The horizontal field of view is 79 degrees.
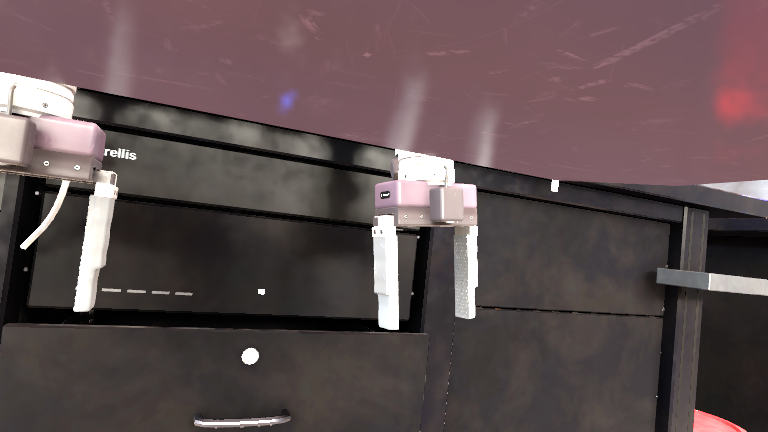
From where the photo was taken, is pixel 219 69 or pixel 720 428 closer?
pixel 219 69

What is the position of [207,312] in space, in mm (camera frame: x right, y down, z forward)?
(-229, 125, 605)

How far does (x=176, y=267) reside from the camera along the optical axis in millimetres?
590

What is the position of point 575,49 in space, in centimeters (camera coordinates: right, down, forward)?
(3.8, -3.3, 9.3)

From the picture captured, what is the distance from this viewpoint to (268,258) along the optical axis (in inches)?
24.99

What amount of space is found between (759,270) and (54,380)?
5.827ft

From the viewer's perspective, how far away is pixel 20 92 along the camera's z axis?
1.159ft

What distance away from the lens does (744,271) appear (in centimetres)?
147.2

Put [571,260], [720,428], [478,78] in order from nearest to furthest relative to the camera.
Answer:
[478,78], [571,260], [720,428]

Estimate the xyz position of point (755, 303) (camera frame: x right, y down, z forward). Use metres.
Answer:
(1.145, 0.270, 1.433)

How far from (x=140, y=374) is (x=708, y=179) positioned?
0.548 metres

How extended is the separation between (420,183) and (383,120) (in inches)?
13.05

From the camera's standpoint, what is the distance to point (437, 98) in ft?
0.438

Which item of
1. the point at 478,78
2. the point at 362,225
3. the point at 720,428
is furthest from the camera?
the point at 720,428

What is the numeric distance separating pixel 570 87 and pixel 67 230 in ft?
1.971

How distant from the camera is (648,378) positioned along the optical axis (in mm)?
930

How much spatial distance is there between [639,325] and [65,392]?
946mm

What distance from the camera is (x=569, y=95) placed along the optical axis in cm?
12.0

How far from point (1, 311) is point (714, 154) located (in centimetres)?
64.0

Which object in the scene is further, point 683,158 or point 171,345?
point 171,345

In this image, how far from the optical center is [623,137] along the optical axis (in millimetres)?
153

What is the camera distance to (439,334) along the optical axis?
714mm
